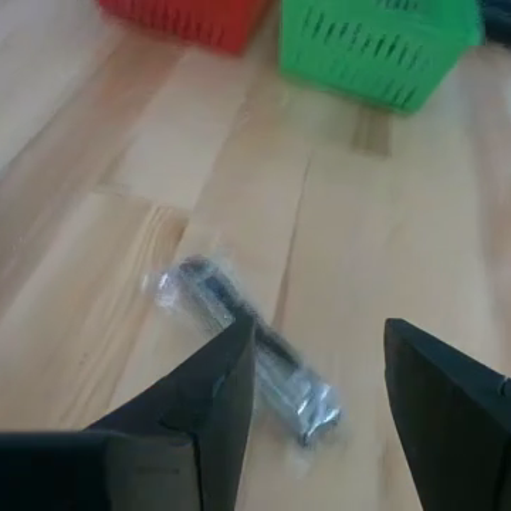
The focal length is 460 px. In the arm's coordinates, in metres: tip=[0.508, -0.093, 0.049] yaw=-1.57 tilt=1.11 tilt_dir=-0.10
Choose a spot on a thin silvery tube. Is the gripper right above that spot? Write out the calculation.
Thin silvery tube: at (283, 375)
Where the gripper would land: (282, 429)
Error right in the picture ≈ 0.000 m
Error up in the picture ≈ 0.018 m
Picture right, in the arm's axes = (cos(yaw), sin(yaw)) = (cos(-1.57), sin(-1.57)) = (0.001, -1.000)
Picture up, in the arm's axes = (-sin(yaw), cos(yaw)) = (1.000, 0.001)
Move = error right × picture right + error up × picture up = 0.000 × (0.001, -1.000) + 0.018 × (1.000, 0.001) = (0.018, 0.000) m
New position = tip + move = (0.508, -0.093) + (0.018, 0.000) = (0.526, -0.093) m
Length of the move = √(0.018² + 0.000²) = 0.018 m
Lined up (within 0.02 m)? 0.018 < 0.02, so yes
